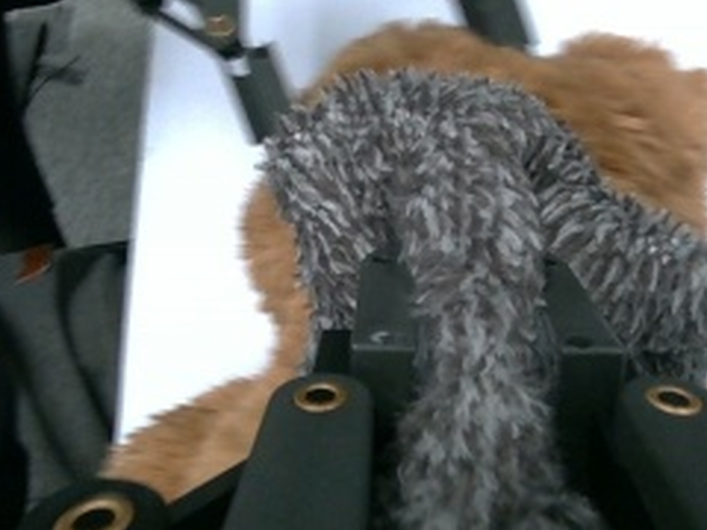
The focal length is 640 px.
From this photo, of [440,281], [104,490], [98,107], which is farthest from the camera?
[98,107]

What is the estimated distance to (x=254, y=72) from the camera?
16.0 cm

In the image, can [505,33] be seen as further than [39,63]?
No

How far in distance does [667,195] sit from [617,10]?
0.220 m

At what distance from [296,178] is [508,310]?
6.0 cm

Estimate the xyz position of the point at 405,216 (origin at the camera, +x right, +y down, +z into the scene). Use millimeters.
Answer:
(8, -8, 100)

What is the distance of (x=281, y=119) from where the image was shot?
15.9 centimetres

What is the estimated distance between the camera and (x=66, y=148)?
1.206 m

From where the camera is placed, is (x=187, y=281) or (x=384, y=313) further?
(x=187, y=281)

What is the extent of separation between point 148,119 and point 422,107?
8.71 inches

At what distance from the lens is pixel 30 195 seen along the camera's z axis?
1.610ft

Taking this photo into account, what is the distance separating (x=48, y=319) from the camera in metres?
0.382

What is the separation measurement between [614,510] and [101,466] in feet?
1.014

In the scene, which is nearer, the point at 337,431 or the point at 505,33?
the point at 337,431

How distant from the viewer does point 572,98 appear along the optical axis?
161 millimetres

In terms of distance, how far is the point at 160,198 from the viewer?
0.292 meters

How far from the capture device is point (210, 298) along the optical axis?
26.5 centimetres

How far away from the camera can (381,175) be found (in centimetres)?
11.7

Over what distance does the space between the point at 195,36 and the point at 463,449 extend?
0.131 meters

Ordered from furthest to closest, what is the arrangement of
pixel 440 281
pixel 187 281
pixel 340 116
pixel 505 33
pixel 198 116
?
pixel 198 116 → pixel 187 281 → pixel 505 33 → pixel 340 116 → pixel 440 281

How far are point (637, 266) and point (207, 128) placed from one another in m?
0.250

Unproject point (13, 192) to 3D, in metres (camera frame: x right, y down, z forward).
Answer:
(-0.246, -0.053, 0.479)

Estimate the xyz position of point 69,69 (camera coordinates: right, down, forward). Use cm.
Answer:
(-56.7, -39.3, 130.5)
